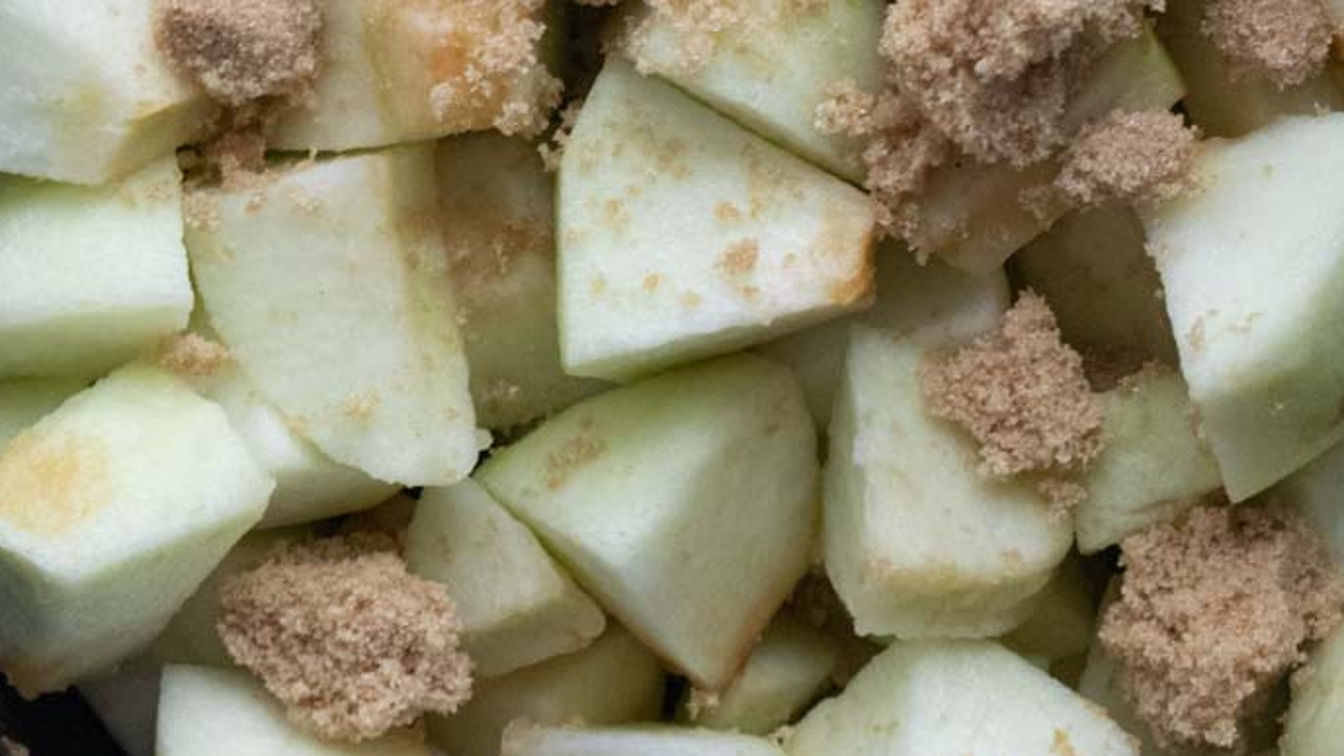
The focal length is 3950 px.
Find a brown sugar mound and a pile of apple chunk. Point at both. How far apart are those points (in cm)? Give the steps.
Brown sugar mound: pixel (1219, 614), depth ~ 40.9 cm
Pile of apple chunk: pixel (719, 276), depth ~ 40.4 cm
Difference across the image ~ 6.3 cm
Depth difference = 40.9 - 40.4 = 0.5 cm
Distance = sqrt(difference across the image**2 + depth difference**2) = sqrt(6.3**2 + 0.5**2) = 6.3 cm
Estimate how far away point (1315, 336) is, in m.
0.395
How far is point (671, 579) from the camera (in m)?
0.411
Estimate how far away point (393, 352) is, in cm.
41.0
